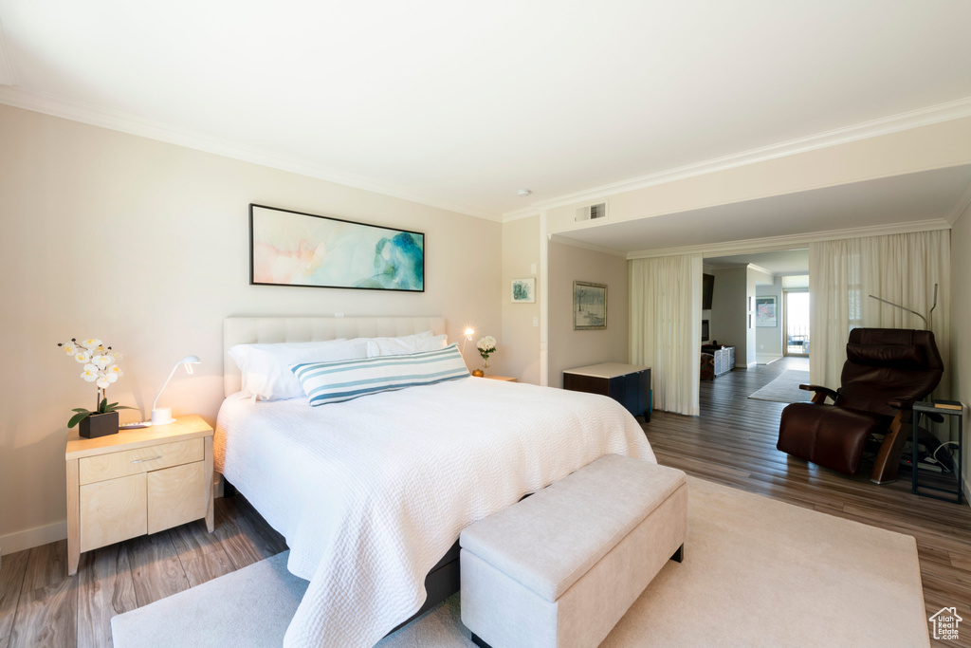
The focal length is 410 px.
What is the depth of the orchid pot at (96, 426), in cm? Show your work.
Edges: (78, 428), (118, 423)
Real span ≈ 22.5 cm
Span in pixels = √((118 - 78)² + (428 - 423)²) = 40 px
Depth = focal length · real span / span in pixels = 410 · 22.5 / 40 = 230.6 cm
